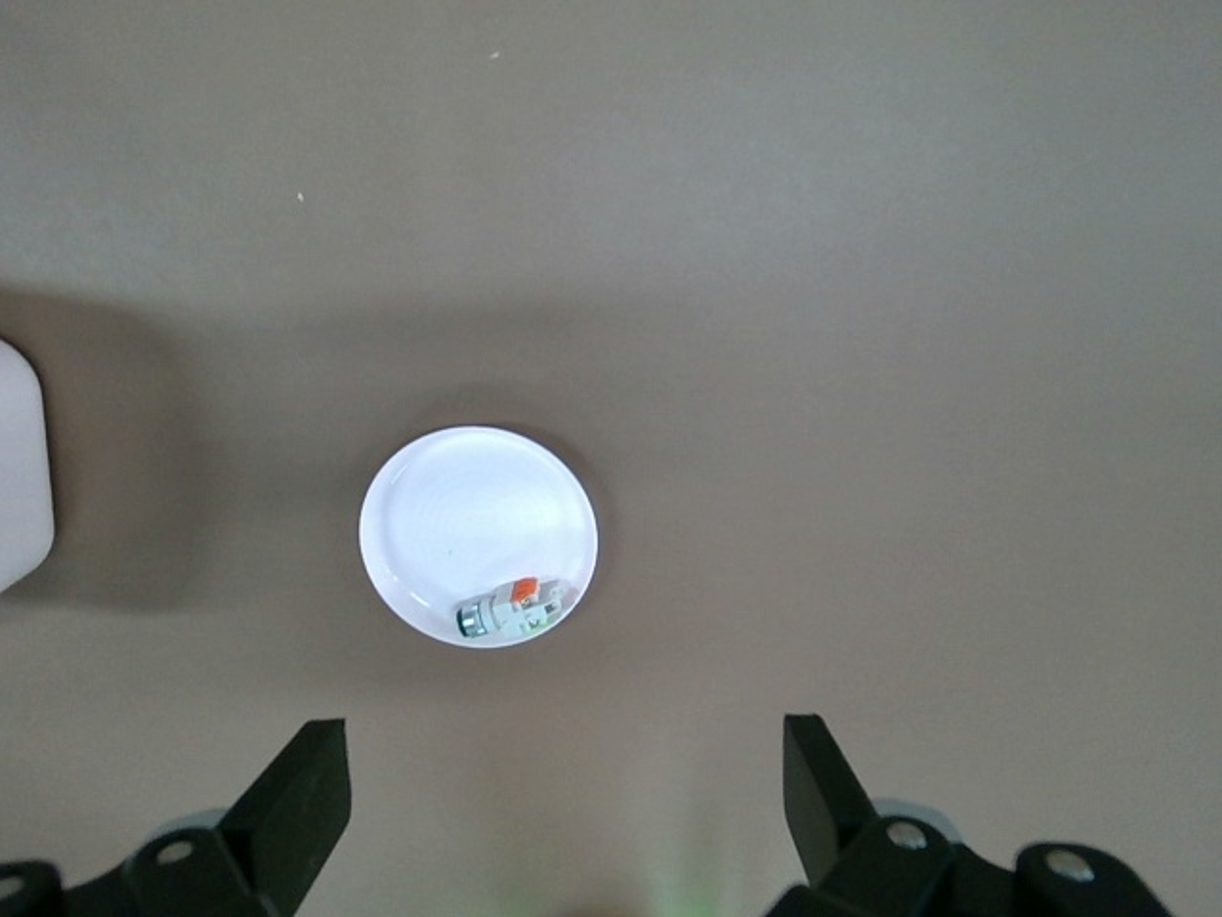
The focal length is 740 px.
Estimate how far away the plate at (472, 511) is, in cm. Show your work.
Physical span: about 18.2 cm
Edges: (400, 616), (556, 459)
Span in the image = sqrt((556 - 400)^2 + (616 - 459)^2) = 221 px
Depth = focal length * physical span / span in the image = 740 * 18.2 / 221 = 60.9 cm
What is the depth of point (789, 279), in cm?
53.2
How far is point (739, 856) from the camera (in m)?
0.679
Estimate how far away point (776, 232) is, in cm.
52.3
